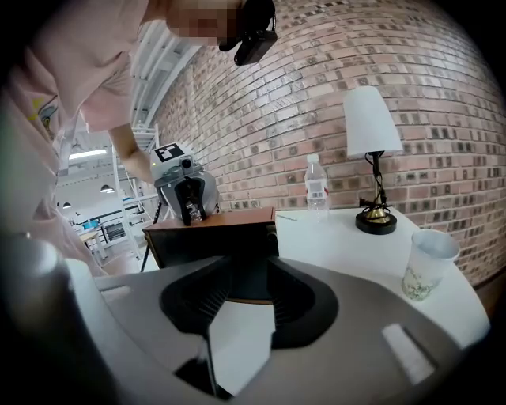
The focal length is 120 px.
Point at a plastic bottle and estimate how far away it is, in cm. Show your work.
Location: (317, 188)
Opposite edges: (306, 188), (327, 186)
Size in pixels = √((327 − 306)² + (188 − 186)²) = 21 px
Actual size ≈ 5.8 cm
Distance = focal length × actual size / size in pixels = 120 × 5.8 / 21 = 33.1 cm
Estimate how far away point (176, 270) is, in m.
0.062
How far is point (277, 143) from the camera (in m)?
0.525
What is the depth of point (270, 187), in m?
0.608
